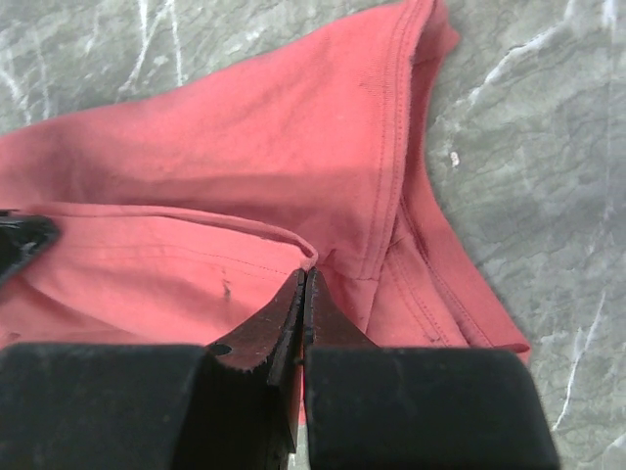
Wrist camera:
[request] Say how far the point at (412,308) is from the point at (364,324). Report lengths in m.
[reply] 0.026 m
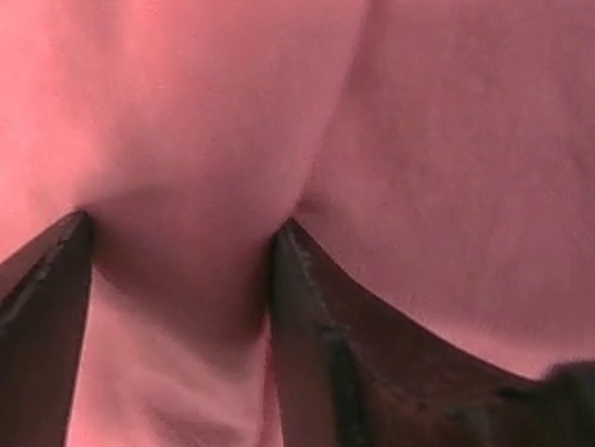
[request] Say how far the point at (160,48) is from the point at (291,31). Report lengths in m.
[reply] 0.023 m
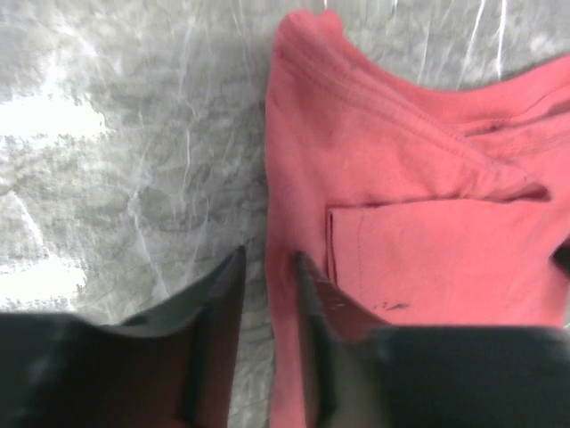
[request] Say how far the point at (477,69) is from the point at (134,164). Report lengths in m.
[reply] 0.171 m
